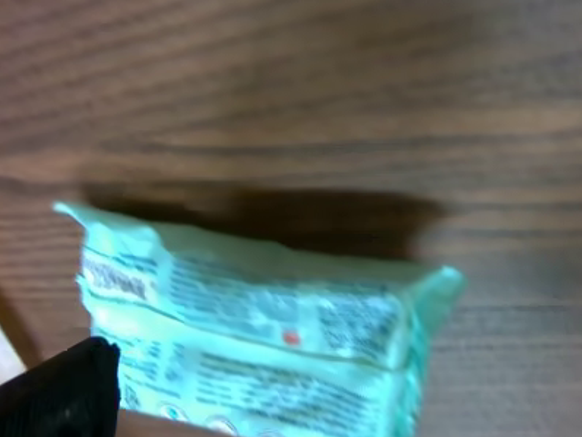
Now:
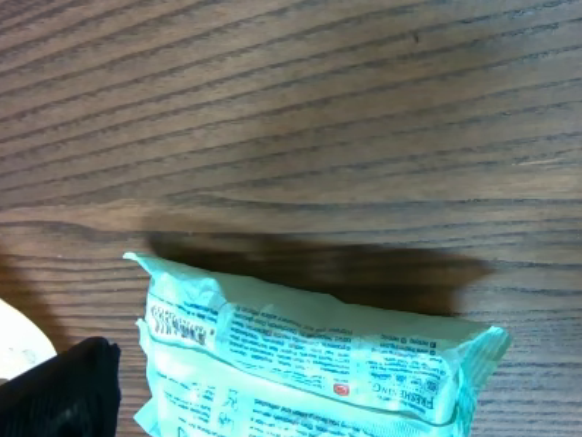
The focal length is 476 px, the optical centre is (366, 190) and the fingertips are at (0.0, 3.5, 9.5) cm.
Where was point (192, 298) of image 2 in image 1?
[129, 250]
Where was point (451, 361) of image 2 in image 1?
[403, 305]
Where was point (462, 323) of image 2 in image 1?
[414, 266]
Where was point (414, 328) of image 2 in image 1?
[364, 272]
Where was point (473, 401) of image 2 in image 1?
[428, 345]
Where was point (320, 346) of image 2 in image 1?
[266, 294]
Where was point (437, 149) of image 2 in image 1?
[386, 85]
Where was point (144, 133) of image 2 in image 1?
[69, 74]
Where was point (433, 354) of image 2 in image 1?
[384, 298]
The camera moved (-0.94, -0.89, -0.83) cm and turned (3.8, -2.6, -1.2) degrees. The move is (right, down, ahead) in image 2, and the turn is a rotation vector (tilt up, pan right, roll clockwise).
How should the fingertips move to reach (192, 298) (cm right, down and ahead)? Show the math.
Match in image 1: (129, 250)
Lens distortion: small
Corrected for the turn = (129, 250) rotated by (-3.8, 2.6, 1.2) degrees = (152, 276)
Disparity in x = 152 - 192 = -40 px
Pixels from centre = 152 - 366 = -214 px
Depth = (focal length * move right - pixels from centre * move ahead) / disparity = (476 * (-0.94) - (-214) * (-0.83)) / (-40) = (-447.44 - 177.62) / (-40) = -625.06 / (-40) = 15.6 cm
Right of the camera = (x - centre x) * depth / focal length = (192 - 366) * 15.6 / 476 = -5.7 cm
Down from the camera = (y - centre y) * depth / focal length = (298 - 190) * 15.6 / 476 = 3.5 cm
From the fingertips = (right, down, depth) - fingertips = (-5.7, 3.5, 15.6) - (0.0, 3.5, 9.5) = (-5.7, 0.0, 6.1) cm
If I closed now, would that point be between the fingertips? no
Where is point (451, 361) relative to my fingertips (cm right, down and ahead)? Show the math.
Match in image 1: (403, 305)
Lens distortion: small
Corrected for the turn = (403, 305) rotated by (-3.8, 2.6, 1.2) degrees = (423, 341)
Disparity in x = 423 - 451 = -28 px
Pixels from centre = 423 - 366 = 57 px
Depth = (focal length * move right - pixels from centre * move ahead) / disparity = (476 * (-0.94) - 57 * (-0.83)) / (-28) = (-447.44 - (-47.31)) / (-28) = -400.13 / (-28) = 14.3 cm
Right of the camera = (x - centre x) * depth / focal length = (451 - 366) * 14.3 / 476 = 2.6 cm
Down from the camera = (y - centre y) * depth / focal length = (361 - 190) * 14.3 / 476 = 5.1 cm
From the fingertips = (right, down, depth) - fingertips = (2.6, 5.1, 14.3) - (0.0, 3.5, 9.5) = (2.6, 1.6, 4.8) cm
If I closed now, would that point be between the fingertips? no
